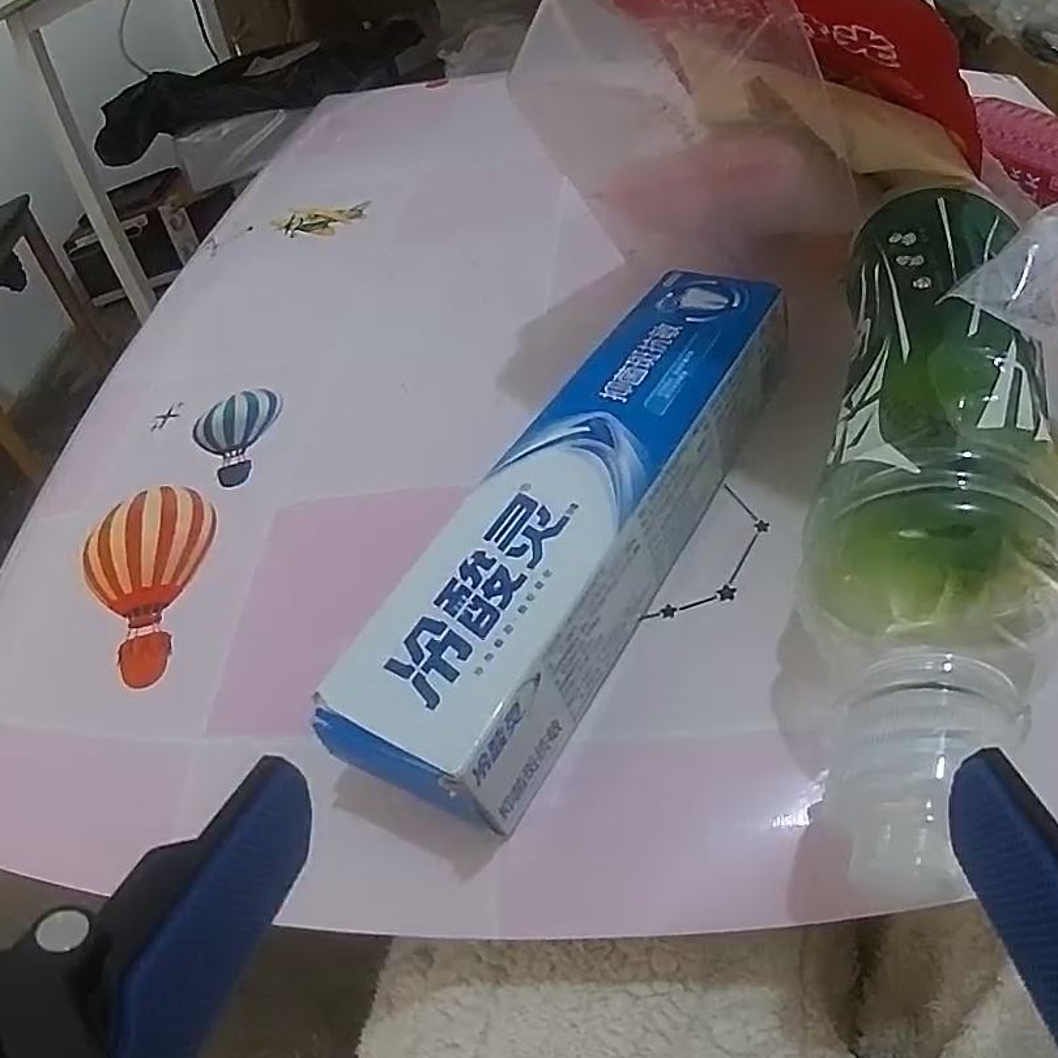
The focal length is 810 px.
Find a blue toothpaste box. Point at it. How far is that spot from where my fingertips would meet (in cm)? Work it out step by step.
Where the fingertips would meet: at (633, 756), depth: about 13.1 cm
Blue toothpaste box: at (574, 529), depth: about 20.6 cm
Ahead = object depth - fingertip depth = 20.6 - 13.1 = 7.5 cm
Right of the fingertips: about -1.5 cm
Down from the fingertips: about -3.9 cm
Distance = sqrt(ahead^2 + right^2 + down^2) = sqrt(7.5^2 + (-1.5)^2 + (-3.9)^2) = 8.6 cm
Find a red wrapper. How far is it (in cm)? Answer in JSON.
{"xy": [865, 37], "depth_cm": 19.5}
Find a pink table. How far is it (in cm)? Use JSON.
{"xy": [368, 260], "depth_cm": 44.7}
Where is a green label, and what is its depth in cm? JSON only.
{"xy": [938, 344], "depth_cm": 20.3}
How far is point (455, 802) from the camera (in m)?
0.176
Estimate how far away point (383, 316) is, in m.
0.403
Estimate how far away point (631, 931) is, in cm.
17.3
